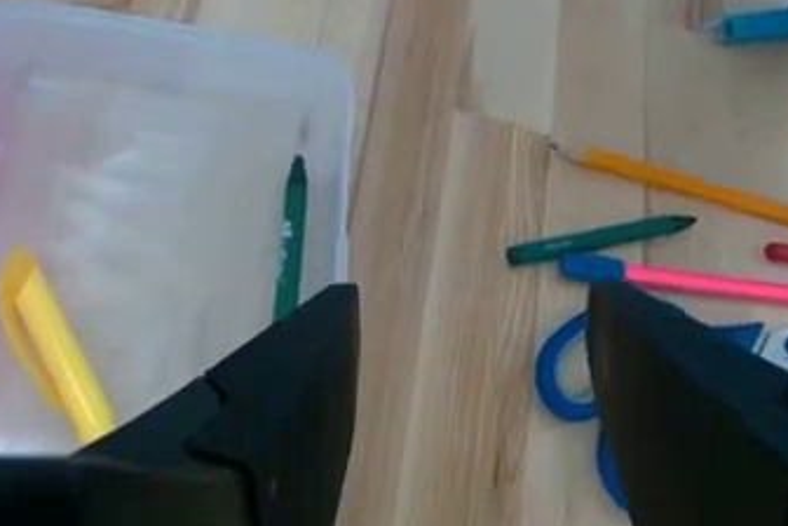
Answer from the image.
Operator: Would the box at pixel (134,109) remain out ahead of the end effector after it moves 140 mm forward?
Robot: yes
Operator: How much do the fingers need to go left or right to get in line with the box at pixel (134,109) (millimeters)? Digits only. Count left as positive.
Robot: 113
